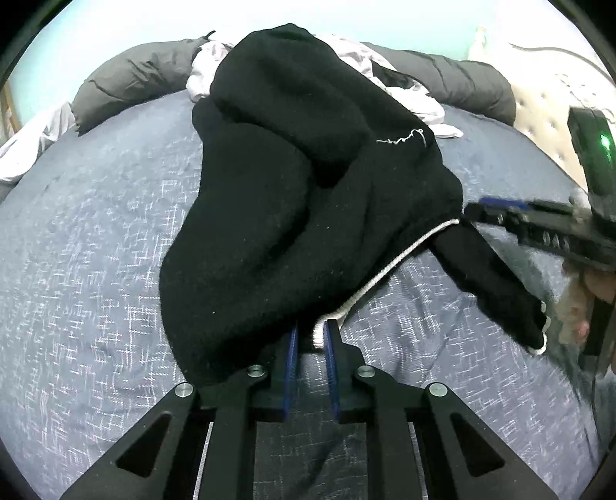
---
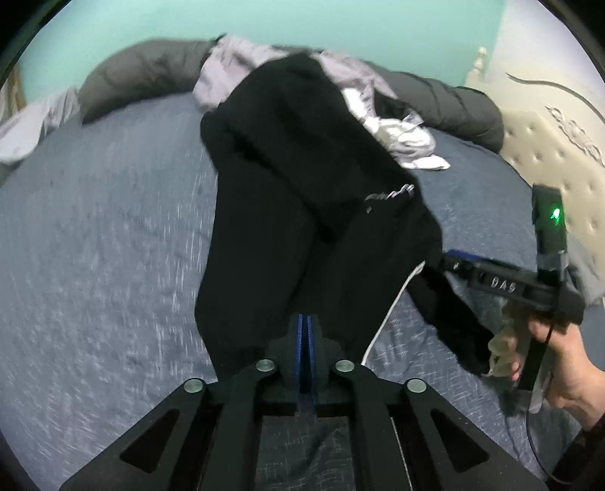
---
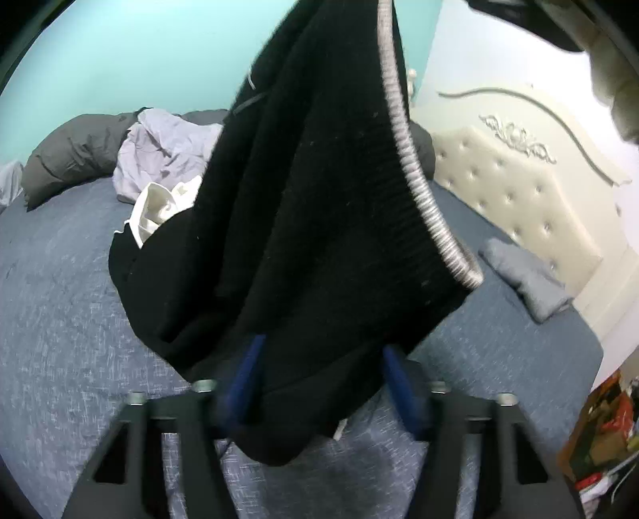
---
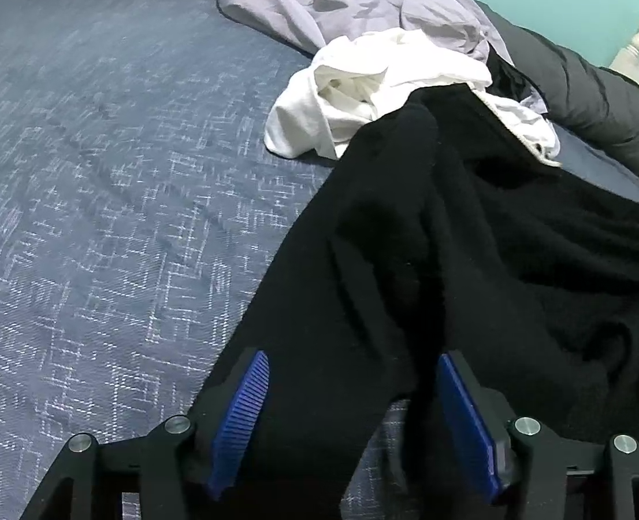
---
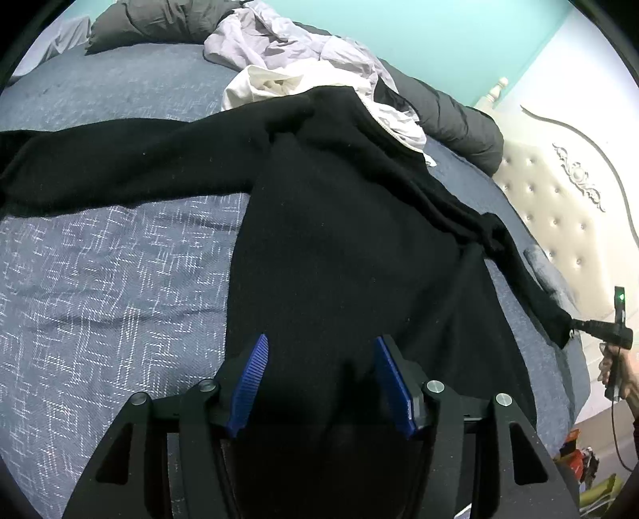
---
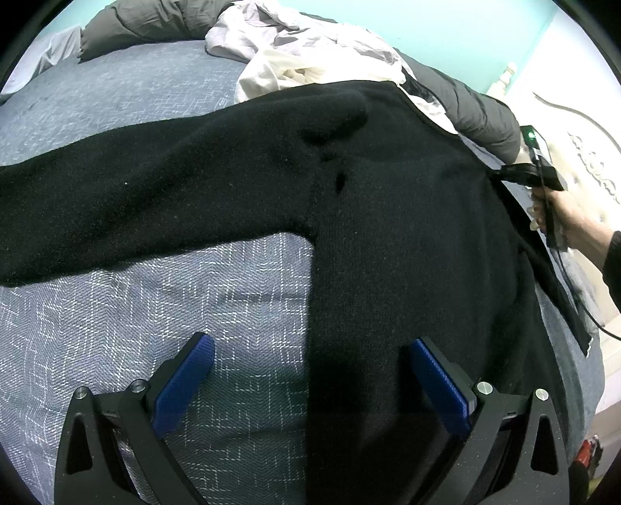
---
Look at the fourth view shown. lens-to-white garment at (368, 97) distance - 31.2 centimeters.
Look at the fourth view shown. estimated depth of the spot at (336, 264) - 18.2 centimeters.
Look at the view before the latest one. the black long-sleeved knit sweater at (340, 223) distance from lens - 21.3 centimeters.
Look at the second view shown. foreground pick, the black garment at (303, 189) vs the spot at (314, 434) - The spot at (314, 434).
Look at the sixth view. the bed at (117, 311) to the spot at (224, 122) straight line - 12.6 centimeters.
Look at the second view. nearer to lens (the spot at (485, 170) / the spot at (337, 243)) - The spot at (337, 243).
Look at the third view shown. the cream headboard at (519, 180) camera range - 64.2 centimeters.
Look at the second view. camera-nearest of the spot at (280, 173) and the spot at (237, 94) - The spot at (280, 173).
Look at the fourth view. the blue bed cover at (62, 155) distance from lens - 19.1 centimeters.
